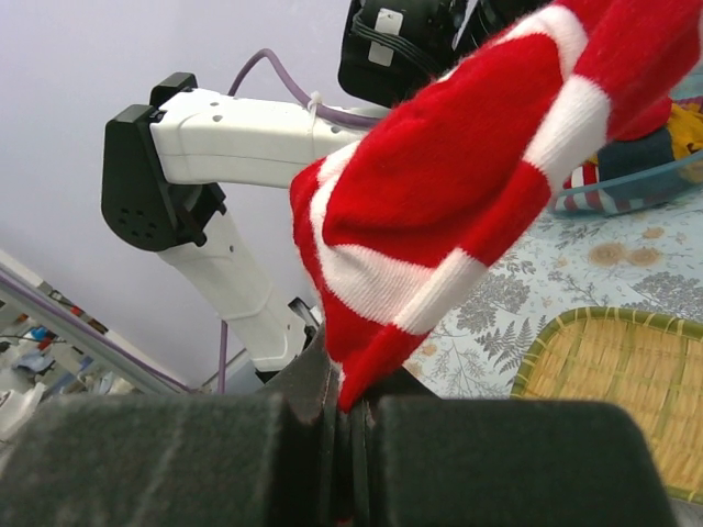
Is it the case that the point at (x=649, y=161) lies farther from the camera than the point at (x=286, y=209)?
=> no
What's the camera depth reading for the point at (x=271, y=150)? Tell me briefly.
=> Close to 30.1 centimeters.
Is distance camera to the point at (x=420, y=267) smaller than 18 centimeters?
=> yes
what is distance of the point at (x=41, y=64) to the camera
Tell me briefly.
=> Estimated at 58.4 centimeters.
